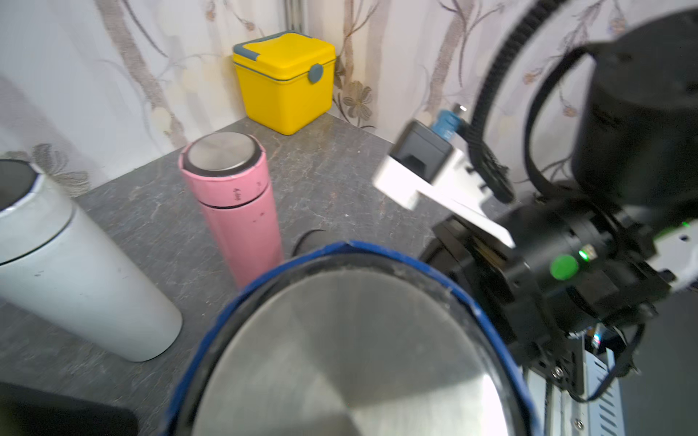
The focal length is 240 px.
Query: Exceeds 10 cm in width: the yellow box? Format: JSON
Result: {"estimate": true}
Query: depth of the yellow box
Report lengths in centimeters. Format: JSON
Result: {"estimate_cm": 51.0}
